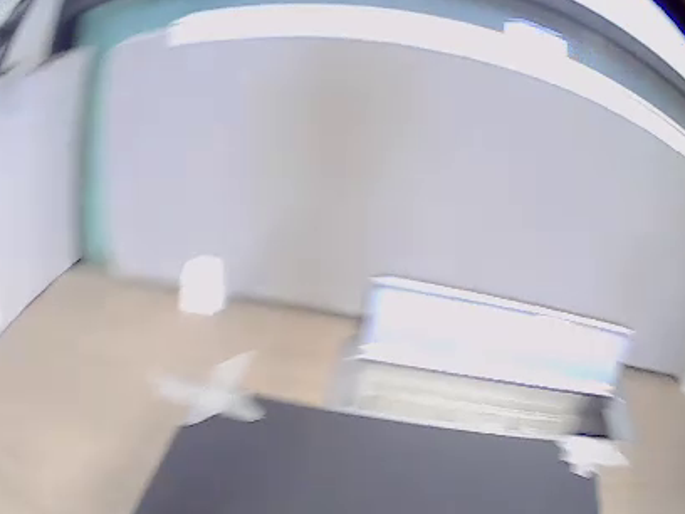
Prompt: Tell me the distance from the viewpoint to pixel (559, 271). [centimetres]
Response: around 44.5 centimetres

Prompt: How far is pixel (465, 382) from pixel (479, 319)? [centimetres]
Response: around 7.1 centimetres

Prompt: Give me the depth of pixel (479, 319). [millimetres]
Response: around 468 millimetres

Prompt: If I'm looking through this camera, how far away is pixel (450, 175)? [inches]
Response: around 17.0 inches

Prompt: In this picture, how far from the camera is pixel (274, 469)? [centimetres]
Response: around 34.8 centimetres

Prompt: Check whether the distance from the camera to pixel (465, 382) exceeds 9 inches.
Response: yep

